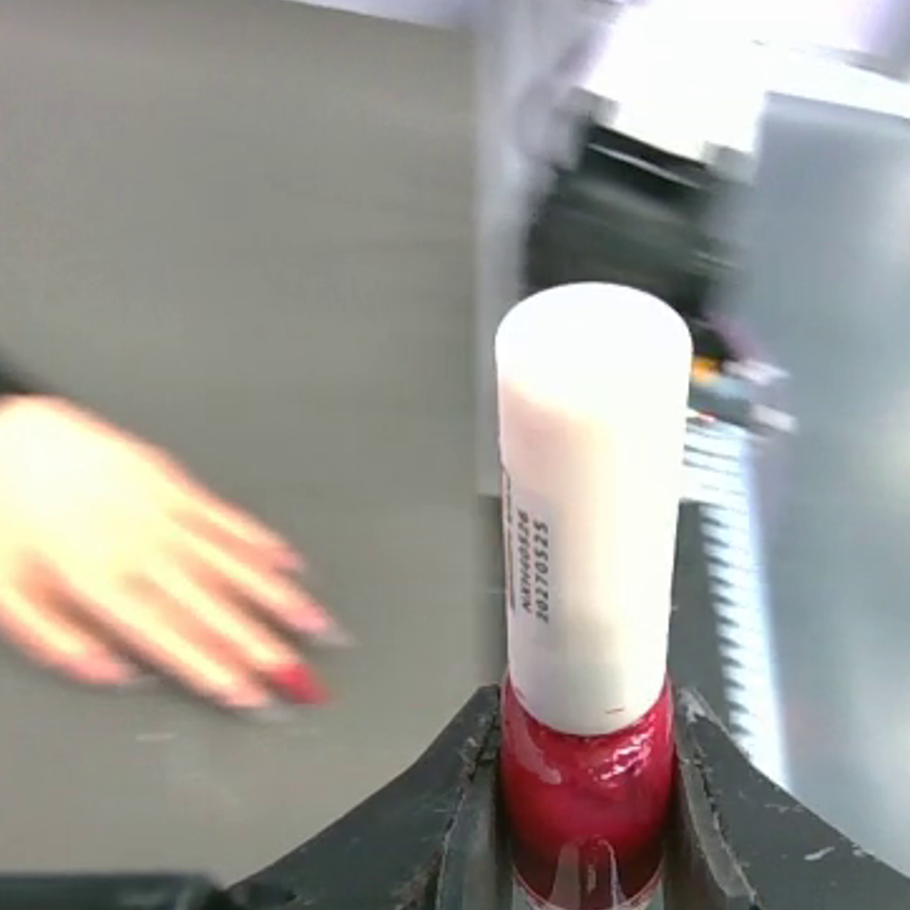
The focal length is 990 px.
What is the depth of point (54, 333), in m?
0.452
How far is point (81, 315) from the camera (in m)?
0.459
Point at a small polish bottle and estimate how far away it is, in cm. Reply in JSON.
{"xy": [594, 358], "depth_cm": 7.2}
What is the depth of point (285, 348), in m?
0.478
